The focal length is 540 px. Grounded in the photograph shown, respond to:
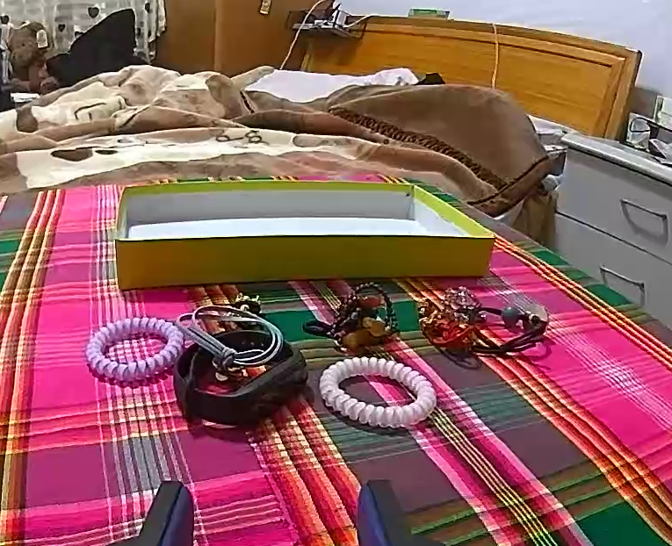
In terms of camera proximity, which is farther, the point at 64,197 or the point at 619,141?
the point at 619,141

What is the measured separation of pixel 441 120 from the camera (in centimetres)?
113.7

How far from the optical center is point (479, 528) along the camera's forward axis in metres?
0.182

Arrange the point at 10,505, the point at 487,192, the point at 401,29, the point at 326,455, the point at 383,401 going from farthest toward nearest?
the point at 401,29 → the point at 487,192 → the point at 383,401 → the point at 326,455 → the point at 10,505

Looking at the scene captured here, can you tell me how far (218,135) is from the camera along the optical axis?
118.4 cm

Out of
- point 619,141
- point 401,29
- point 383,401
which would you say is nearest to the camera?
point 383,401

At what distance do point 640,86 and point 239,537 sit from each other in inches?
60.48

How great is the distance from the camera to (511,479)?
21.0cm

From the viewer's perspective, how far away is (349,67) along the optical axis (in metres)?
2.108

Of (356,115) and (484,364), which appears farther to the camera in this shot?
(356,115)

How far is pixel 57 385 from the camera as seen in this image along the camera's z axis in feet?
0.763

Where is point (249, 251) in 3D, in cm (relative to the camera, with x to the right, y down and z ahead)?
(-5.6, -1.4, 35.0)

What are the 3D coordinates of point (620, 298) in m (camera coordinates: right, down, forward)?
(0.249, 0.014, 0.425)

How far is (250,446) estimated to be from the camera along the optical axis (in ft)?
0.699

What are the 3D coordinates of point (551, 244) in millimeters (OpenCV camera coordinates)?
(457, -71, 1085)

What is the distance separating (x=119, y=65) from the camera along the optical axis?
7.978 ft

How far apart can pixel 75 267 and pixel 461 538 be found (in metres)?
0.317

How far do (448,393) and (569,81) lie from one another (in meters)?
1.384

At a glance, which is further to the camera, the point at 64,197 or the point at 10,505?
the point at 64,197

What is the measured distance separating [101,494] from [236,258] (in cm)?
19.8

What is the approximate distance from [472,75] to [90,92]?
1169 millimetres

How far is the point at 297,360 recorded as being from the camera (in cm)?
25.0

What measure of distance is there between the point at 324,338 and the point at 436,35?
1.714 metres
